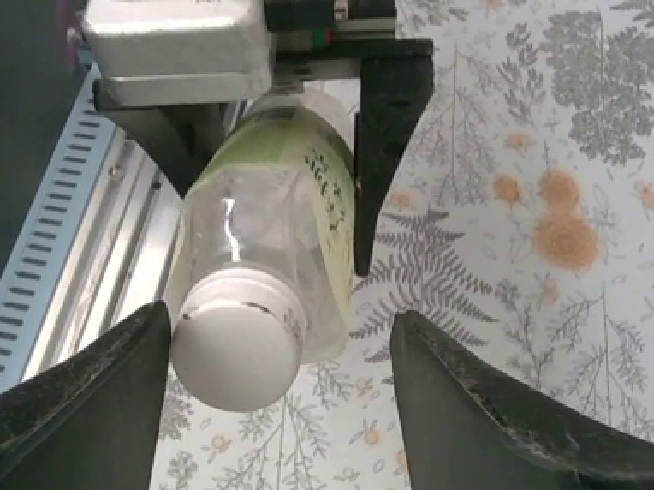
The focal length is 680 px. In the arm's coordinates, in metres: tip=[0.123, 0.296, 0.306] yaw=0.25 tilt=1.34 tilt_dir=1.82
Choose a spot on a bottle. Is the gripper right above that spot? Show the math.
Bottle: pixel (274, 220)
Spot straight below the gripper: (277, 323)
Offset right in the image ≈ -0.001 m
Offset up in the image ≈ 0.032 m
Image right, in the arm's axes = (cos(yaw), sin(yaw)) = (cos(0.25), sin(0.25)) = (0.969, 0.247)
Image up, in the arm's axes = (-sin(yaw), cos(yaw)) = (-0.247, 0.969)
Move = offset right × image right + offset up × image up = -0.001 × (0.969, 0.247) + 0.032 × (-0.247, 0.969) = (-0.009, 0.031) m
Target = tip + move = (0.123, 0.296) + (-0.009, 0.031) = (0.114, 0.327) m
Distance to move = √((-0.009)² + 0.031²) = 0.032 m
Lined up (within 0.02 m)? 0.032 ≥ 0.02, so no
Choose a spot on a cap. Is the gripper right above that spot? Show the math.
Cap: pixel (237, 334)
Spot straight below the gripper: (277, 323)
Offset right in the image ≈ -0.008 m
Offset up in the image ≈ -0.003 m
Image right, in the arm's axes = (cos(yaw), sin(yaw)) = (cos(0.25), sin(0.25)) = (0.969, 0.247)
Image up, in the arm's axes = (-sin(yaw), cos(yaw)) = (-0.247, 0.969)
Move = offset right × image right + offset up × image up = -0.008 × (0.969, 0.247) + (-0.003) × (-0.247, 0.969) = (-0.007, -0.005) m
Target = tip + move = (0.123, 0.296) + (-0.007, -0.005) = (0.116, 0.291) m
Distance to move = √((-0.007)² + (-0.005)²) = 0.009 m
Lined up (within 0.02 m)? 0.009 < 0.02, so yes
